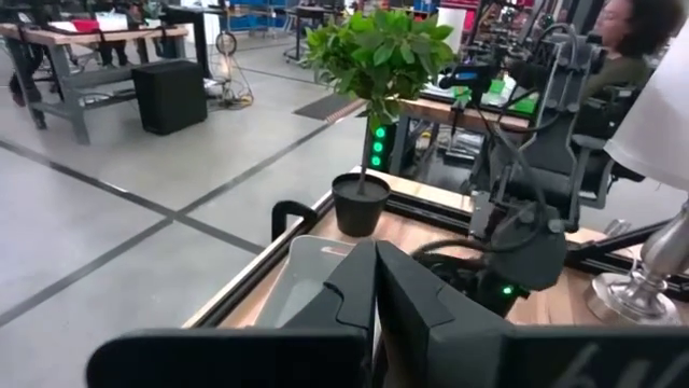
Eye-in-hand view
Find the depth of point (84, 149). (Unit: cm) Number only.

302.3

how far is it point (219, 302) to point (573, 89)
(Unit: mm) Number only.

565

